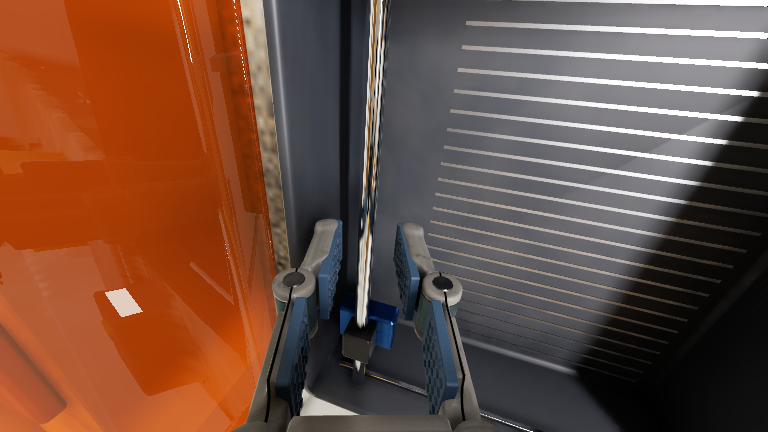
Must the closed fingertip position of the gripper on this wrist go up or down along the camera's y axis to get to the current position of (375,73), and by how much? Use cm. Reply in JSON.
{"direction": "up", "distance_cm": 8.0}

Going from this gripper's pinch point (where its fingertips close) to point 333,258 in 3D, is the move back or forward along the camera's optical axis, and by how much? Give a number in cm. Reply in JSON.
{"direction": "back", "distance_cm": 1.7}

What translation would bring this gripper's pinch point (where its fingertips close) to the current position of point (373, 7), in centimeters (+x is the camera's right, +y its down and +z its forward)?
(0.4, -10.0, -3.1)

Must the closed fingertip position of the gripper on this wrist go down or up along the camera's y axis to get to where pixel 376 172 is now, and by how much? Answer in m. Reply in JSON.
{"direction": "up", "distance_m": 0.042}

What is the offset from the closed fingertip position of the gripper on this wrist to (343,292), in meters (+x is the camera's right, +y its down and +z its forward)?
(-0.028, 0.048, 0.106)

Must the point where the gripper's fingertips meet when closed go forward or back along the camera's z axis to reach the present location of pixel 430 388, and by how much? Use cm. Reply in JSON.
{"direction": "back", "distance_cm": 5.1}

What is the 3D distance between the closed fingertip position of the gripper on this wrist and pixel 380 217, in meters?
0.100

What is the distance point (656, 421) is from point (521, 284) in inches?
5.72

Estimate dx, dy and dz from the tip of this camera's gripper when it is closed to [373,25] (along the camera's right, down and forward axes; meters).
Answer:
(0.003, -0.095, -0.028)

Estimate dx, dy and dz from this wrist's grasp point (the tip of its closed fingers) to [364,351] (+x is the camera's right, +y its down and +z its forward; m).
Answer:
(-0.006, 0.073, 0.051)

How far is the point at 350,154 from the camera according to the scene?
192mm

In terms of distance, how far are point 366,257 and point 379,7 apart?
11.8cm

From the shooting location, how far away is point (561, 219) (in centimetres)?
19.0

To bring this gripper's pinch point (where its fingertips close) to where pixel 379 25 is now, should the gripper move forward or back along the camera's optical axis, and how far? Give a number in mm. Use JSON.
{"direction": "back", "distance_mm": 28}

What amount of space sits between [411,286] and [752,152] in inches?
7.91

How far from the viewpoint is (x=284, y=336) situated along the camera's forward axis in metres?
0.079

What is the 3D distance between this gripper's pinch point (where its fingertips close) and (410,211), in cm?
9.5

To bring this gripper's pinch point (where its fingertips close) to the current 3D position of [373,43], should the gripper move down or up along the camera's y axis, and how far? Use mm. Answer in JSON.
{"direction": "up", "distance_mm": 89}

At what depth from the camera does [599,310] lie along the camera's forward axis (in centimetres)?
21.0

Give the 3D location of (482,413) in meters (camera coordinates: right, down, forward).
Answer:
(0.074, 0.148, 0.203)
